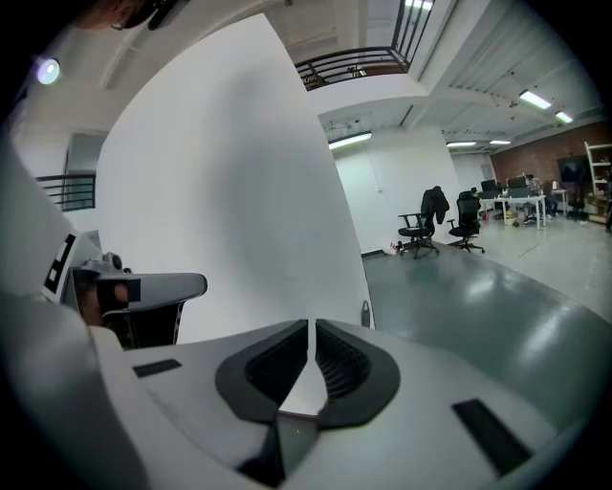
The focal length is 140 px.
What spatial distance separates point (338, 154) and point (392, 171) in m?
1.19

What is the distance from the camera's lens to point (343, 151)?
8.701 ft

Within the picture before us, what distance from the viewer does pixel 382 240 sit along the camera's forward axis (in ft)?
9.40

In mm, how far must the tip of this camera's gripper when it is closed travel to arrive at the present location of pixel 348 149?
3374

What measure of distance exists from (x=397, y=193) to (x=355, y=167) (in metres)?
1.02

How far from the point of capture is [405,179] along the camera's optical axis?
2.50 metres

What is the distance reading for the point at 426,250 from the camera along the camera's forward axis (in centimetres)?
229.6

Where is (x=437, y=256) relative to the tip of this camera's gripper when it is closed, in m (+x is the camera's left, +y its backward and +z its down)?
(-2.152, -1.812, 0.099)

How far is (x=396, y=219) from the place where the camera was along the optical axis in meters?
2.70

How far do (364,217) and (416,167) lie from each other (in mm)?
1622

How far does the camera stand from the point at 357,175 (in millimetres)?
2706

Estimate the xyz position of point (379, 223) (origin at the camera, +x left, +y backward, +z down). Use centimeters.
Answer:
(-147.8, -281.2, -48.8)

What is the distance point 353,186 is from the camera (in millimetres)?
2770

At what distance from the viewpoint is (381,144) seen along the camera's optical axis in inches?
96.86

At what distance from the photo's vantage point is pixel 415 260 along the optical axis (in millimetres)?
2095

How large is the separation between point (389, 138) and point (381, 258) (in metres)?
2.58

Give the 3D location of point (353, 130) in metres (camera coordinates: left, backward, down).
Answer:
(-0.885, -2.316, -2.291)

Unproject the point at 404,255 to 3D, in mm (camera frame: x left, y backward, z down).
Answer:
(-1848, -2485, 159)

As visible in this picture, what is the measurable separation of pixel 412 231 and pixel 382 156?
1.67 m

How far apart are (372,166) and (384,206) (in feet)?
2.87
